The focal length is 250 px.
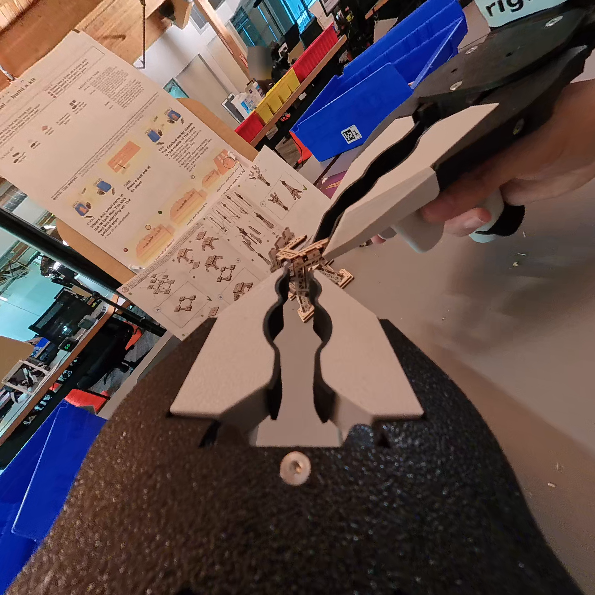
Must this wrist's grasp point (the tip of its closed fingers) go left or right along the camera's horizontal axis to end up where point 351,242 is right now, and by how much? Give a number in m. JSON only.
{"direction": "right", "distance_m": 0.029}

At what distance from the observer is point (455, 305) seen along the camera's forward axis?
0.206 metres

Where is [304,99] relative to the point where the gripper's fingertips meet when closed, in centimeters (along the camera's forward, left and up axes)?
(172.9, -5.0, 147.9)

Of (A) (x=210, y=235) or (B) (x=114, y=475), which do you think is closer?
(B) (x=114, y=475)

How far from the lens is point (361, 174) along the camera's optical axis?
0.147 meters

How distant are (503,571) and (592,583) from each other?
13.3cm

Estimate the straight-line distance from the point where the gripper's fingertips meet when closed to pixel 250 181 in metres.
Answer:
0.353

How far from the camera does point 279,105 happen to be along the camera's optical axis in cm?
172.0

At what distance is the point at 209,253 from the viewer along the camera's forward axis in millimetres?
421

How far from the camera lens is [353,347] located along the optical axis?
8.3cm

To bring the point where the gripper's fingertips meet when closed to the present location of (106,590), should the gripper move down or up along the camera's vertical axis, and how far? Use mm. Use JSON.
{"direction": "down", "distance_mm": 57}

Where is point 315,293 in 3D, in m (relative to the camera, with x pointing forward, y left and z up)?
(0.118, -0.009, 0.002)

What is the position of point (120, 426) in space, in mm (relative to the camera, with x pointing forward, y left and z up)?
(61, 43, -31)

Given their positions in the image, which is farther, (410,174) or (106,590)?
(410,174)

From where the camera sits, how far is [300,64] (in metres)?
1.706

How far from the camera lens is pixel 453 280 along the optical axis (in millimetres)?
220

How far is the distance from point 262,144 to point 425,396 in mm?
1983

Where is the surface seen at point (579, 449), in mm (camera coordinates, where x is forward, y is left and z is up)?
(124, -140, -76)

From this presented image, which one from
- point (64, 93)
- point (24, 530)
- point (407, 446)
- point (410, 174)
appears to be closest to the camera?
point (407, 446)

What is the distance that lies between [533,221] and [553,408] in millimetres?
149

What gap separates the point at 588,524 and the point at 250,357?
0.168 m

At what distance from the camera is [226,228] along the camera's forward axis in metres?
0.428

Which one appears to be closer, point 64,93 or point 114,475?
point 114,475

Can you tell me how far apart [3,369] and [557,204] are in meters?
2.231

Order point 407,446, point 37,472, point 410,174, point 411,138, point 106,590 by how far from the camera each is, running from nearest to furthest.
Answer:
point 106,590 < point 407,446 < point 410,174 < point 411,138 < point 37,472

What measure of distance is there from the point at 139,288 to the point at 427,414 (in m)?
0.416

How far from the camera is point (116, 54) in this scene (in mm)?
4907
